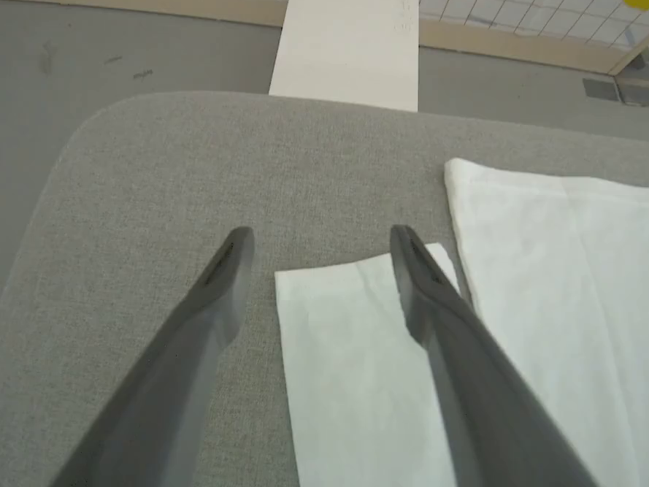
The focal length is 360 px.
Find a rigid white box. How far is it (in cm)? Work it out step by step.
Pixel: (346, 34)
Opposite edges: (282, 29), (419, 45)
Apparent span = sqrt((419 - 282)**2 + (45 - 29)**2) = 138 px
Actual span ~ 22.4 cm
Depth = focal length * actual span / apparent span = 360 * 22.4 / 138 = 58.4 cm
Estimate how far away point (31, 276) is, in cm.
22.4
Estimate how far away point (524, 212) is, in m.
0.23
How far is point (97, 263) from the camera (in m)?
0.23
